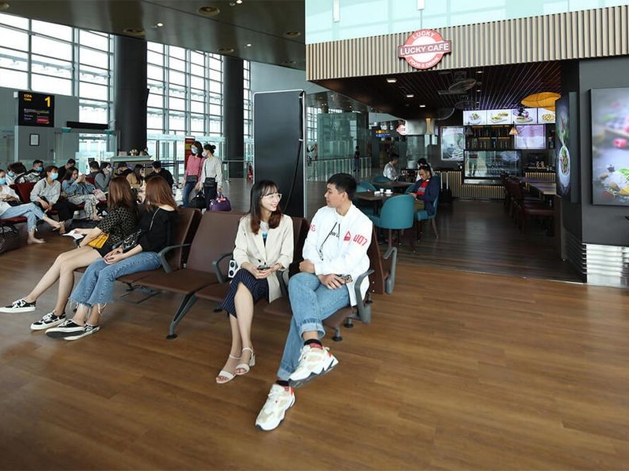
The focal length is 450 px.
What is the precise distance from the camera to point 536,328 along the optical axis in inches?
150

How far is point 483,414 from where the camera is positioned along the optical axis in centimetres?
247

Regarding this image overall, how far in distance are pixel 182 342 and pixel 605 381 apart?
302 cm

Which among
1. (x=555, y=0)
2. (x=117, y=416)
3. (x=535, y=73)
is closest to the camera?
(x=117, y=416)

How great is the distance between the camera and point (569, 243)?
19.9 feet

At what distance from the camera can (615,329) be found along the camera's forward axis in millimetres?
3756

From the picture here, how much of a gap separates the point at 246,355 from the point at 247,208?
9.61 m

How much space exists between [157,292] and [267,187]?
2.35m

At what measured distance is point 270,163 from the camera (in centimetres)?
698

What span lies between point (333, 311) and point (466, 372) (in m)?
1.00

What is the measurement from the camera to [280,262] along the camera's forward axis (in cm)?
335

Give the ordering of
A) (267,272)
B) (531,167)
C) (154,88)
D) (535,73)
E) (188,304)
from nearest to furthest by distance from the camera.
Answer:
(267,272) < (188,304) < (535,73) < (531,167) < (154,88)

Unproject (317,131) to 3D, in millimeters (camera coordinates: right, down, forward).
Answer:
(70, -2573, 11032)

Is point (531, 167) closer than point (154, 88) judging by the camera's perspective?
Yes

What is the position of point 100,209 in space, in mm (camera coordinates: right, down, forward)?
(-4482, -550, 9421)

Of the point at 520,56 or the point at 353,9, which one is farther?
the point at 353,9

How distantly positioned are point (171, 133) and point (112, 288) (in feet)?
78.4

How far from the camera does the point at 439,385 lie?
2.83 m

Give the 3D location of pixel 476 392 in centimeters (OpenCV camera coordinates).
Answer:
(99, 97, 272)

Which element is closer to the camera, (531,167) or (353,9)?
(353,9)

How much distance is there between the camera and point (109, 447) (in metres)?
2.22

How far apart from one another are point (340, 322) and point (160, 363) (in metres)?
1.35

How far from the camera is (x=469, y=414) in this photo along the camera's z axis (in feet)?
8.16
